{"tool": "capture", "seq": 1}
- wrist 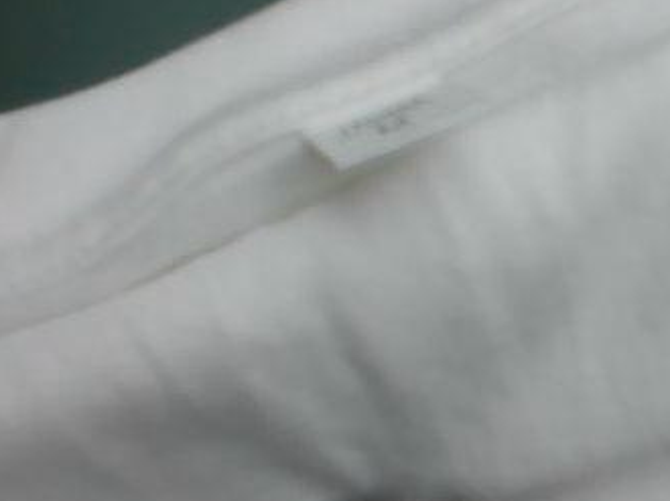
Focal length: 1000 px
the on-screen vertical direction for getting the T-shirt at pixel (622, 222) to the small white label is up
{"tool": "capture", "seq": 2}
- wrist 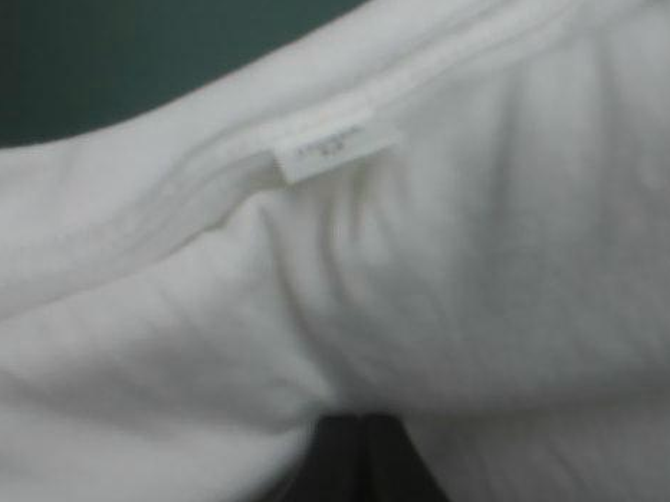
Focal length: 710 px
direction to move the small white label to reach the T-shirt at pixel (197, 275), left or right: left
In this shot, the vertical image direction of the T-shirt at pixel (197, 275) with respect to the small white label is down.
